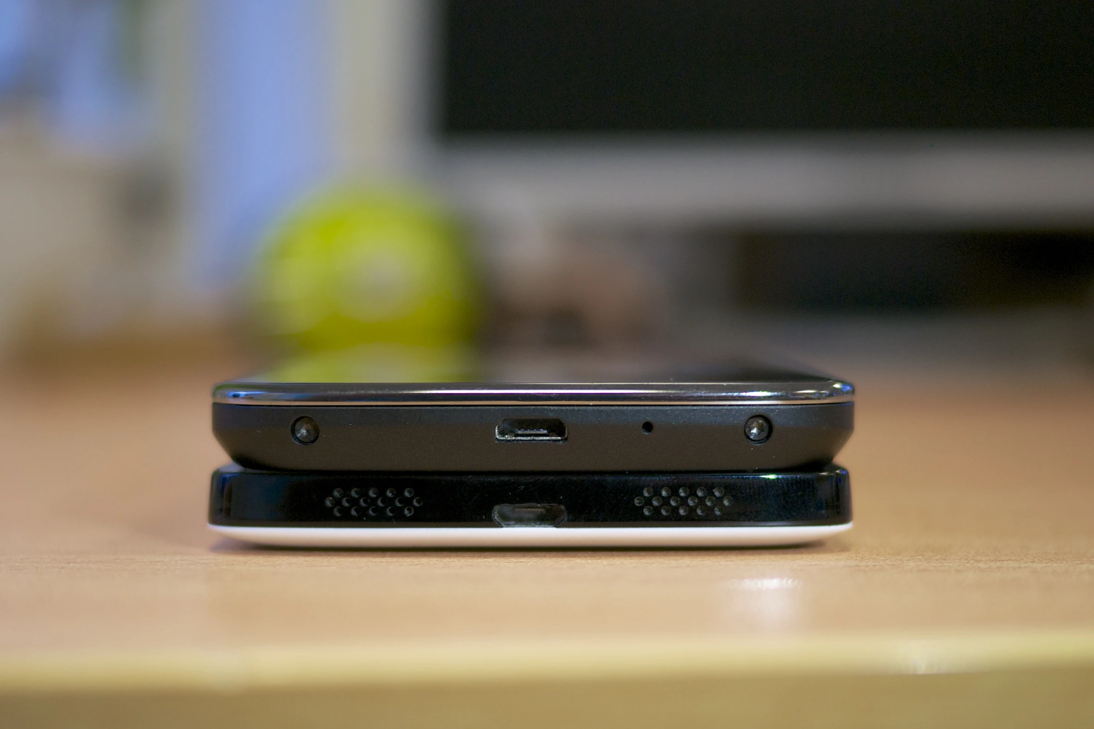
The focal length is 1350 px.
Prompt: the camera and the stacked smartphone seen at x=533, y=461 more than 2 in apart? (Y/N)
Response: Y.

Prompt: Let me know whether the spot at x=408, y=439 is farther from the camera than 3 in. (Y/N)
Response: Y.

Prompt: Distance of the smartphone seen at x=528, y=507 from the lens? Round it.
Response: The smartphone seen at x=528, y=507 is at a depth of 6 in.

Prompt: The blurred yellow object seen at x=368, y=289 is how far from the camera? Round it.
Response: The distance from the camera to the blurred yellow object seen at x=368, y=289 is 13 in.

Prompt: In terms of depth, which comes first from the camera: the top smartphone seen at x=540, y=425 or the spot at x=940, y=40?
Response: Comparing how far the top smartphone seen at x=540, y=425 and the spot at x=940, y=40 are from the camera, the nearer is the top smartphone seen at x=540, y=425.

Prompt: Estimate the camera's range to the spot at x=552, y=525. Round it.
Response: In camera coordinates, the spot at x=552, y=525 has a depth of 6 in.

